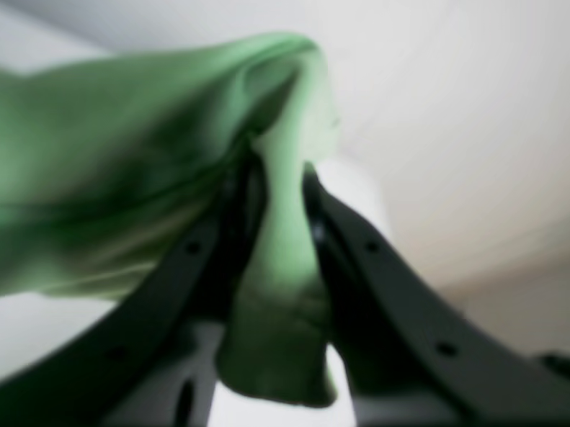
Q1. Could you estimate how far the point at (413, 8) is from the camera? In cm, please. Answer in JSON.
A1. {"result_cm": 51}

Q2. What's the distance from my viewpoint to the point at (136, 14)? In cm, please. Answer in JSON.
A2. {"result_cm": 51}

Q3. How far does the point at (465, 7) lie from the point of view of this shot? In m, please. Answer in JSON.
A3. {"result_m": 0.51}

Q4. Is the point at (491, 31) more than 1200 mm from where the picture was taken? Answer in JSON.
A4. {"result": false}

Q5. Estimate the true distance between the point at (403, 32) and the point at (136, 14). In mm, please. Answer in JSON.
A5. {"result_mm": 356}

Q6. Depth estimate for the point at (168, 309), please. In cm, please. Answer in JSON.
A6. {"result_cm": 7}

